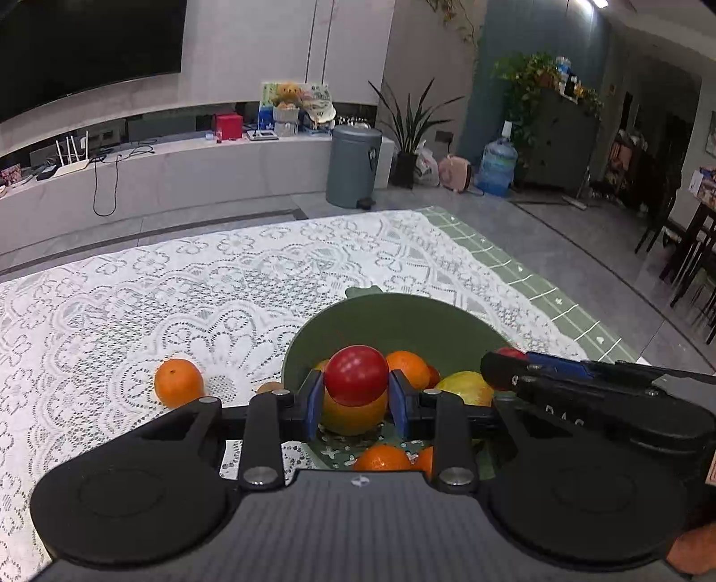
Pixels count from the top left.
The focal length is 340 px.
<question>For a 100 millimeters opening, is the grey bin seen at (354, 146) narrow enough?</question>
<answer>no</answer>
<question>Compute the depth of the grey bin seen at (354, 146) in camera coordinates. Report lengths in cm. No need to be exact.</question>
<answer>Roughly 150 centimeters from the viewpoint.</answer>
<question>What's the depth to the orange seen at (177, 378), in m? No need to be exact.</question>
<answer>The depth is 0.25 meters.</answer>
